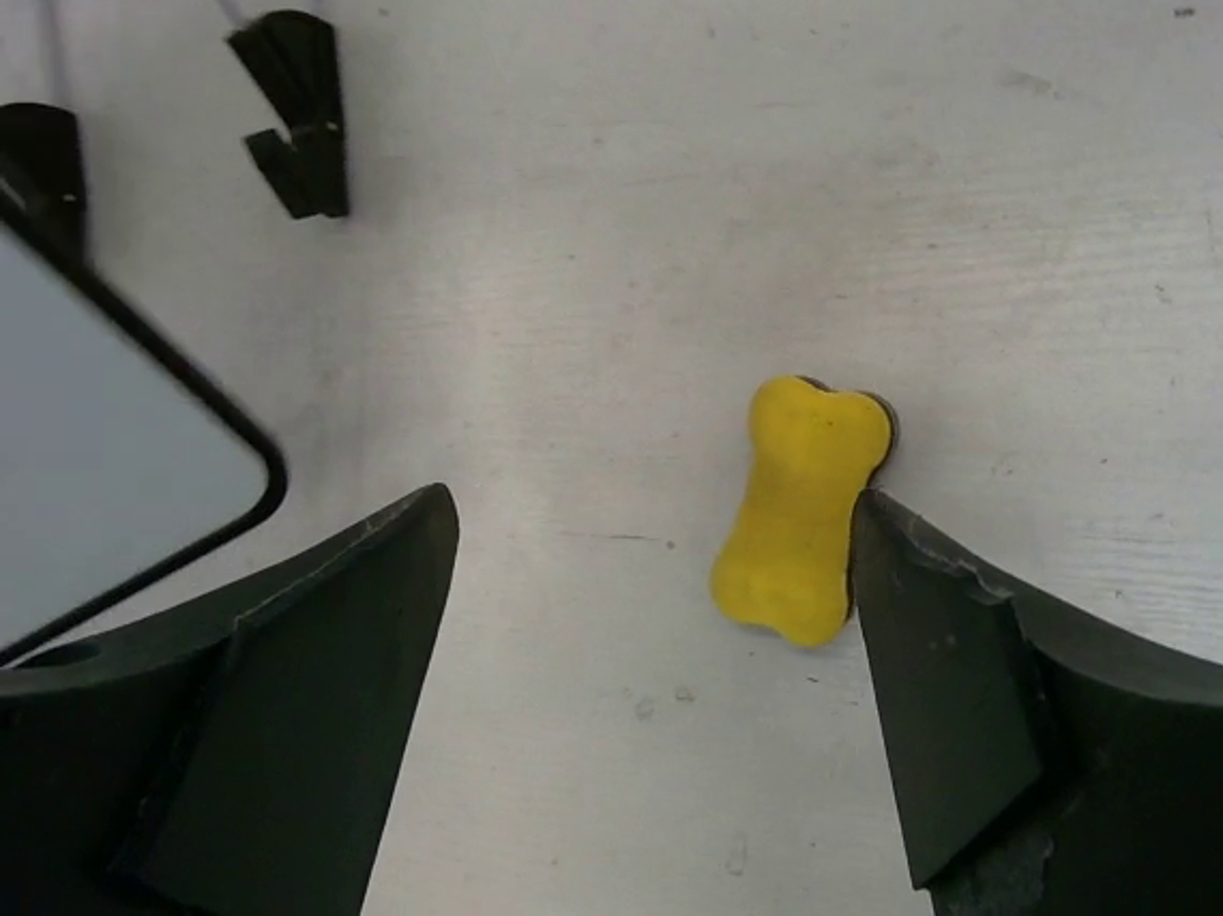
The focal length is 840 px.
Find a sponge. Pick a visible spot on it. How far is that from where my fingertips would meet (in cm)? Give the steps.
Where the fingertips would meet: pixel (651, 507), depth ≈ 14.9 cm
Sponge: pixel (799, 509), depth ≈ 23.2 cm
Forward = object depth - fingertip depth = 23.2 - 14.9 = 8.3 cm
Right of the fingertips ≈ 3.7 cm
Down from the fingertips ≈ 1.0 cm
Total distance = sqrt(forward^2 + right^2 + down^2) = sqrt(8.3^2 + 3.7^2 + 1.0^2) = 9.1 cm
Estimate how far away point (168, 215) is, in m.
0.35
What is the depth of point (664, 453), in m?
0.27
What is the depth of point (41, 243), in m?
0.17
